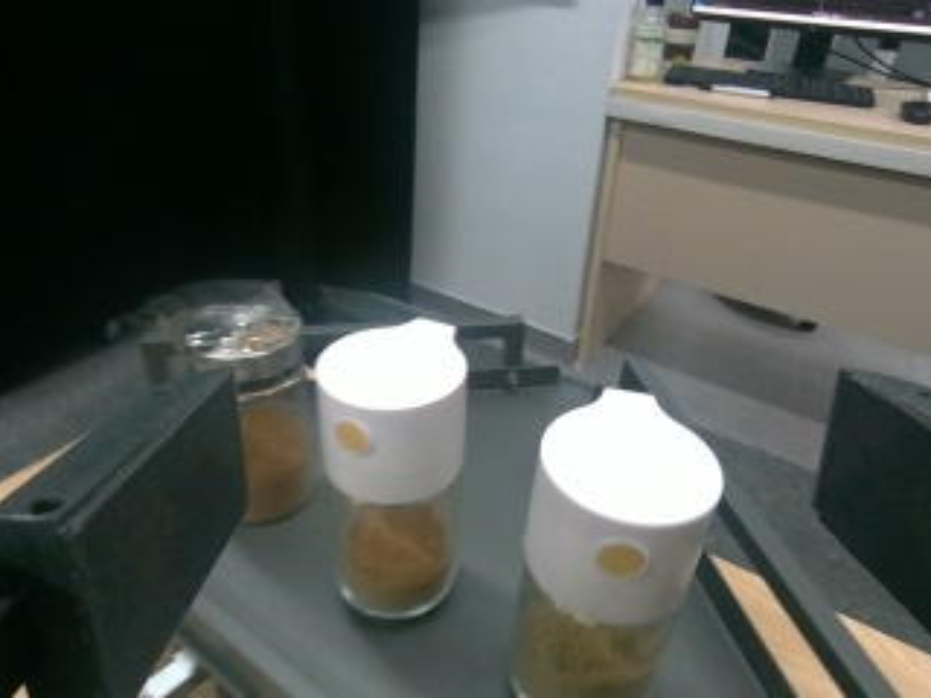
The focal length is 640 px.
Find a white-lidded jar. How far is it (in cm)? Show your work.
Location: (626, 495)
Opposite edges: (524, 535), (693, 565)
Span in pixels = √((693 − 524)² + (565 − 535)²) = 172 px
Actual span ≈ 5.5 cm
Distance = focal length × actual span / span in pixels = 640 × 5.5 / 172 = 20.5 cm
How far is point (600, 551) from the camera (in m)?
0.193
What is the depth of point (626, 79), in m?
1.621
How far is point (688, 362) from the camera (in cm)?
193.2
